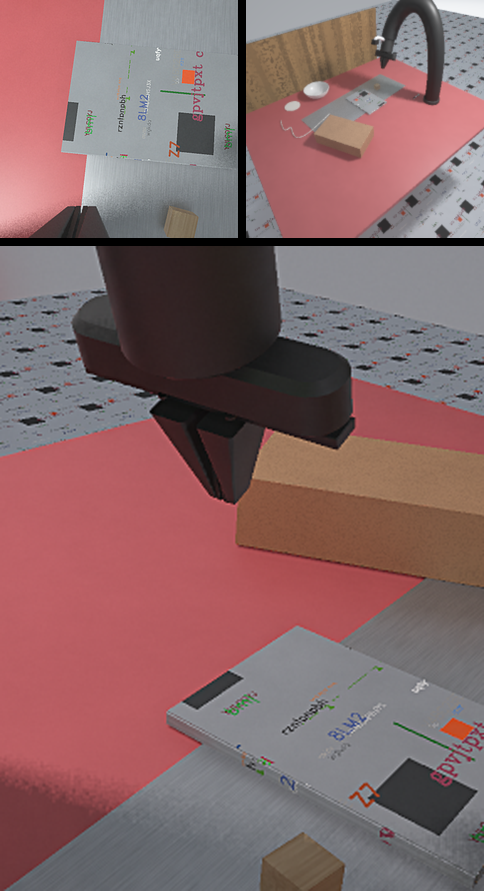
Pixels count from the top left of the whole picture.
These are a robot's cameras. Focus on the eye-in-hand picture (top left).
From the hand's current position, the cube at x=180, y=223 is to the right.
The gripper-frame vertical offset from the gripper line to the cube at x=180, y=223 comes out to 0.095 metres down.
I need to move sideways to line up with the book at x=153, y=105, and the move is 0.058 metres to the right.
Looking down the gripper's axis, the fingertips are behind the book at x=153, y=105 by 0.194 metres.
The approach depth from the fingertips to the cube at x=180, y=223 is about 0.125 metres.
